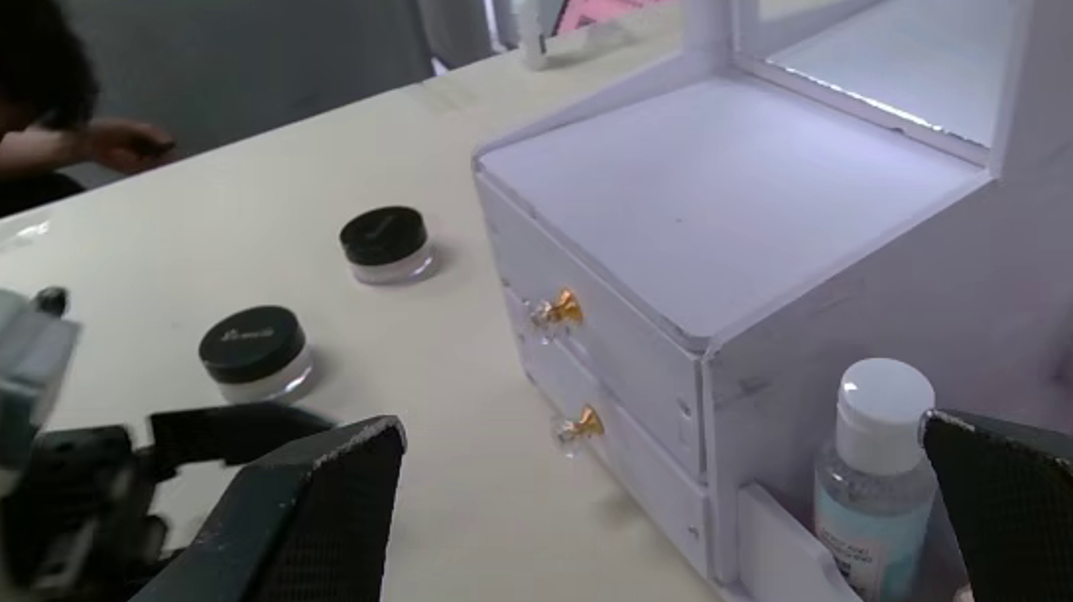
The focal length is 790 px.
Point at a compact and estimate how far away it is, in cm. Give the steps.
Pixel: (256, 357)
Edges: (209, 373), (306, 341)
Size in the image = sqrt((306 - 209)**2 + (373 - 341)**2) = 102 px
Real size ~ 5.0 cm
Depth = focal length * real size / size in the image = 790 * 5.0 / 102 = 38.7 cm
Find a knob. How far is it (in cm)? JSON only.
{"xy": [550, 315], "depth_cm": 28.0}
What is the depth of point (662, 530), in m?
0.301
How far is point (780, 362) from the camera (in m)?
0.219
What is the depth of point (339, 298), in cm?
47.3
